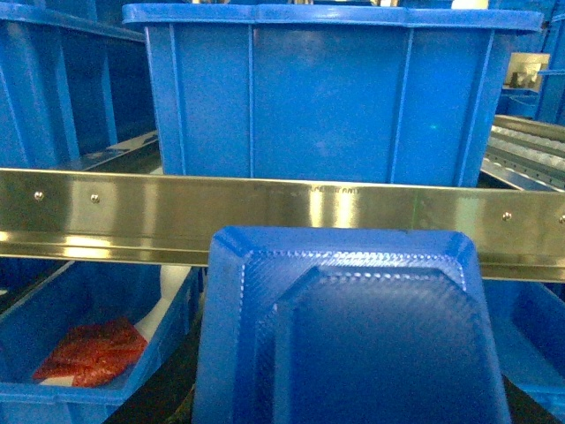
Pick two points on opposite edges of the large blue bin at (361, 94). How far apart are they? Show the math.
Real size ≈ 31.2 cm
Endpoints: (153, 88), (497, 99)
Size in pixels = √((497 − 153)² + (99 − 88)²) = 344 px
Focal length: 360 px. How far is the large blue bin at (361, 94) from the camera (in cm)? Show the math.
Distance from the camera = focal length × real size ÷ size in pixels = 360 × 31.2 ÷ 344 = 32.7 cm
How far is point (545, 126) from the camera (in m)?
0.965
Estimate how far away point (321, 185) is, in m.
0.320
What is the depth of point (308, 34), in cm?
30.1
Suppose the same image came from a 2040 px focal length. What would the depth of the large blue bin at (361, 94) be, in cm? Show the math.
Distance from the camera = focal length × real size ÷ size in pixels = 2040 × 31.2 ÷ 344 = 185.0 cm
